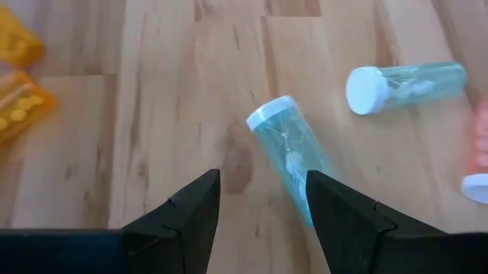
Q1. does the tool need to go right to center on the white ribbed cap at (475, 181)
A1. Yes

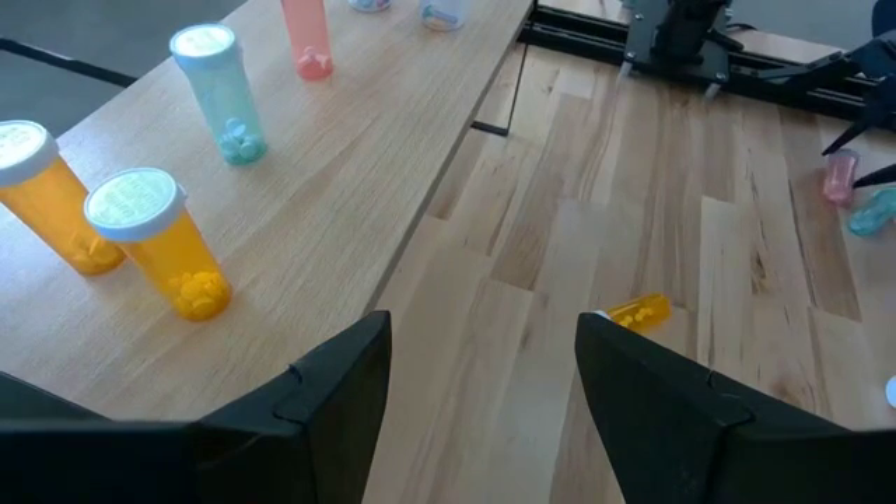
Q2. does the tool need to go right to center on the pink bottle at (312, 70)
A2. No

